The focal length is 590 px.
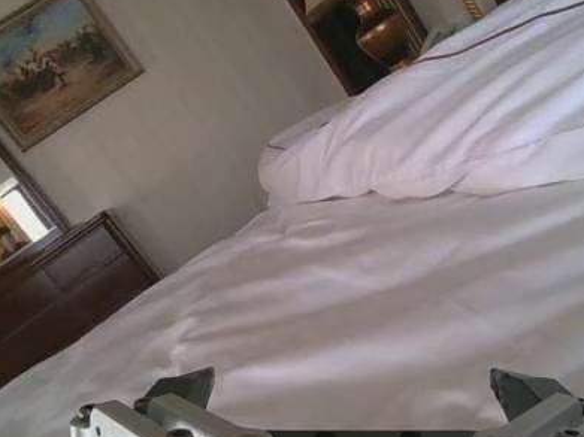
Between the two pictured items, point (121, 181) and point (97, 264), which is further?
point (121, 181)

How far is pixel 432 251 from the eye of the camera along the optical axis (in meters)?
0.552

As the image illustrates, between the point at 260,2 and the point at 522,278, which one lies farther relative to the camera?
the point at 260,2

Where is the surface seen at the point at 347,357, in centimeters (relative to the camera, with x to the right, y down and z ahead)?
(4.6, 11.4, 47.4)

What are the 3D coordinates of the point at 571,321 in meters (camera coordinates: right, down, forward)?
(0.165, 0.061, 0.332)

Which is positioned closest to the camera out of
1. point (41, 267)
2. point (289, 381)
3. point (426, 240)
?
point (289, 381)

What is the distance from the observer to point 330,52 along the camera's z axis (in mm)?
3498

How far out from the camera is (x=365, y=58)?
138.67 inches

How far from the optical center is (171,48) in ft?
11.207

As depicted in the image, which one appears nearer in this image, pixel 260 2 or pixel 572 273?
pixel 572 273

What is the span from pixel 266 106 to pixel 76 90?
1.055 meters

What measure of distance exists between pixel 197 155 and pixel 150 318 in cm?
242.5

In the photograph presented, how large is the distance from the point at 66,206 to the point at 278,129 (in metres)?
1.283

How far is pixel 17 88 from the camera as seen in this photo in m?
3.239

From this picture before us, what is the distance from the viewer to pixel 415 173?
2.351 feet

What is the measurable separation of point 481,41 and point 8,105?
309.8 cm

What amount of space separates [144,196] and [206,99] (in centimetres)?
66.8

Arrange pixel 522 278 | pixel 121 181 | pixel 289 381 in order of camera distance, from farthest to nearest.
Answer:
pixel 121 181
pixel 289 381
pixel 522 278

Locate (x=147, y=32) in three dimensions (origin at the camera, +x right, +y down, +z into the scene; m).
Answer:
(-0.806, -1.045, 3.384)

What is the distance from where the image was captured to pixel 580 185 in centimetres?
48.1

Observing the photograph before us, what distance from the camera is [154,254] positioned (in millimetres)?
3429

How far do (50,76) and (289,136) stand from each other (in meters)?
2.320

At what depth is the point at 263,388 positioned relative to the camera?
526 mm
